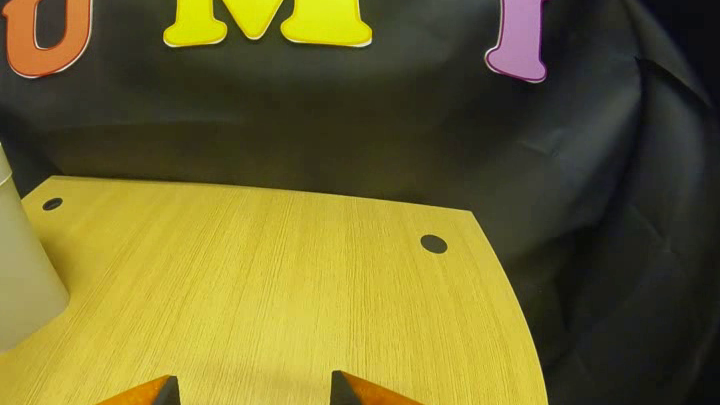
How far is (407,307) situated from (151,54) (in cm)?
66.6

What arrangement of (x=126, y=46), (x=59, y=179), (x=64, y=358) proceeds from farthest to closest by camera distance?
(x=59, y=179)
(x=126, y=46)
(x=64, y=358)

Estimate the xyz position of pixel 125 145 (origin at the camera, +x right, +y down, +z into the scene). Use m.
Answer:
(-0.487, -0.159, 0.542)

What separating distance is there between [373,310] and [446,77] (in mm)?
466

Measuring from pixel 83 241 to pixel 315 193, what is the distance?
1.618 feet

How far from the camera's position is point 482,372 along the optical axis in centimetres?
38.0

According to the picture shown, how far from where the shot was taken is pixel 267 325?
38.1 cm

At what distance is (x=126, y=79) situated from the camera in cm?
45.6

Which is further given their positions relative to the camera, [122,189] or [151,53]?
[122,189]

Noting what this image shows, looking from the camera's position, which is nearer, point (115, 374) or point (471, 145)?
point (115, 374)

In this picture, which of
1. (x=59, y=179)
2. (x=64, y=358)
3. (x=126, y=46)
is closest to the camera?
(x=64, y=358)

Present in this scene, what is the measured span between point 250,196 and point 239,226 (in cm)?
11.5

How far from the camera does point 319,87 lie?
0.534 metres

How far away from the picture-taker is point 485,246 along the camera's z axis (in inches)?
25.67

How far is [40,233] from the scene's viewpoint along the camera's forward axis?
1.283ft

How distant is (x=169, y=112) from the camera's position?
519mm

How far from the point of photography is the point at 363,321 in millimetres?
426

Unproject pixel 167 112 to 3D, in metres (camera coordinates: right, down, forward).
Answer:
(-0.356, -0.214, 0.519)

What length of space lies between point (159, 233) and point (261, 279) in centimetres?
22.2

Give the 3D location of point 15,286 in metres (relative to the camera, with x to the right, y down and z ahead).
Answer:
(-0.409, 0.107, 0.201)

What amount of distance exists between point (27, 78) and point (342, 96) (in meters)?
0.730

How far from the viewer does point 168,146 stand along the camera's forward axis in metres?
0.566

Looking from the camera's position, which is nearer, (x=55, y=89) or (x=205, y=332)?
(x=205, y=332)
